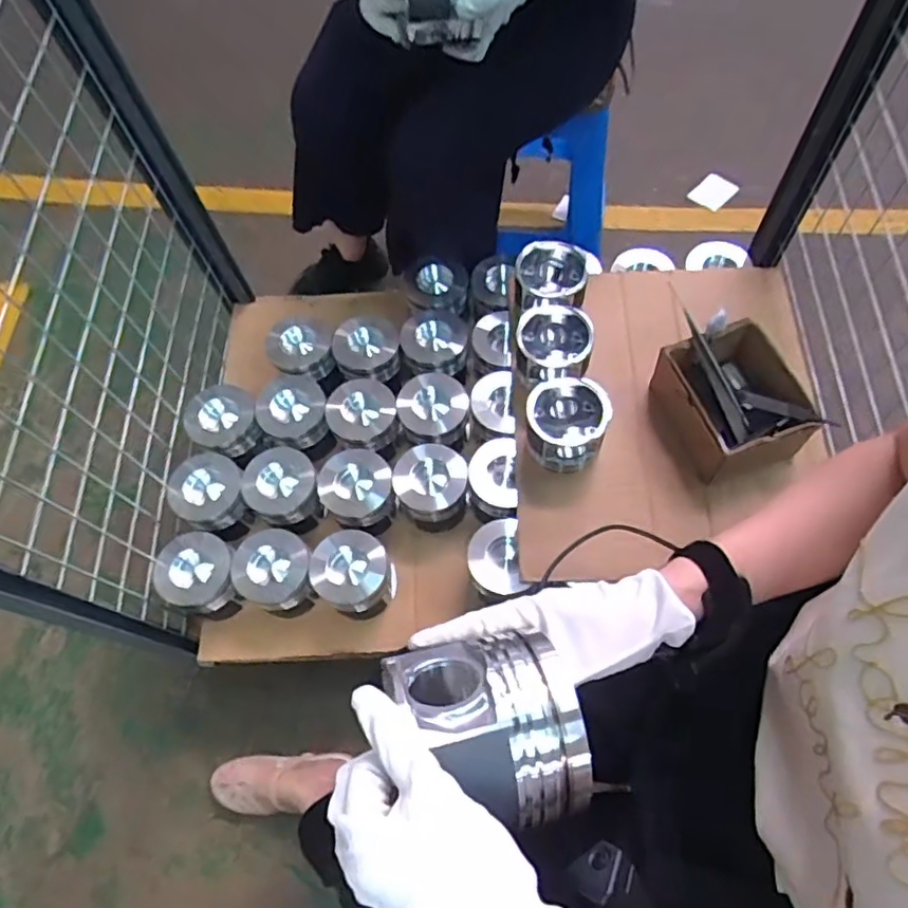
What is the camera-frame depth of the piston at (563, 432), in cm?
91.7
